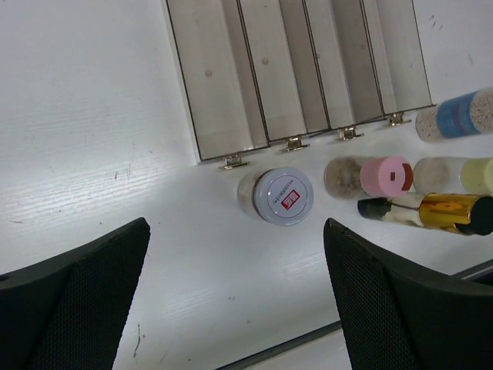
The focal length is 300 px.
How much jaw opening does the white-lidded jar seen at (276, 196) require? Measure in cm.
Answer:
5.8 centimetres
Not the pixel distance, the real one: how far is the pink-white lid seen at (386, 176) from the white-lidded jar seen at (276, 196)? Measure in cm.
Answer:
12.6 centimetres
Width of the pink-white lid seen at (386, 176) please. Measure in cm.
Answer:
5.7 centimetres
